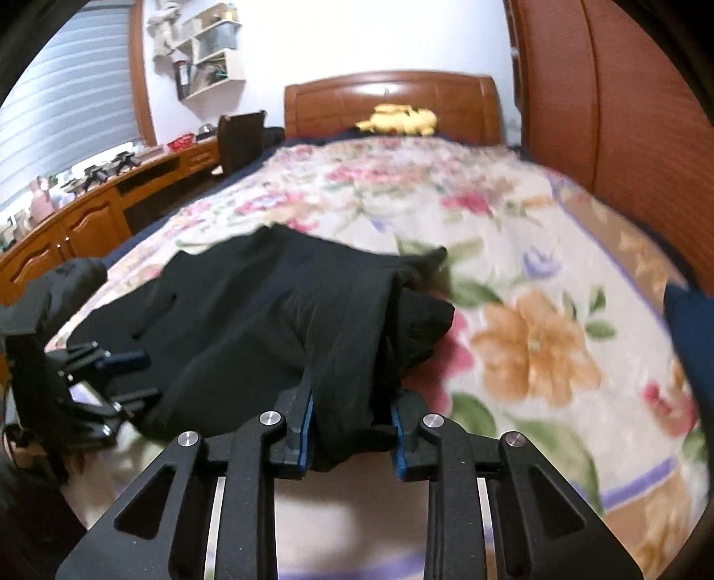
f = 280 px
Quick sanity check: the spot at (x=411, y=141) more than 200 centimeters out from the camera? no
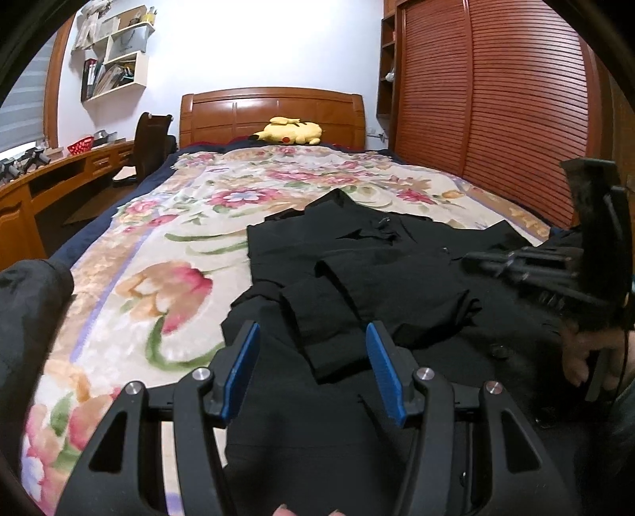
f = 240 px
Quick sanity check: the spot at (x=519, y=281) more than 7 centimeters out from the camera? yes
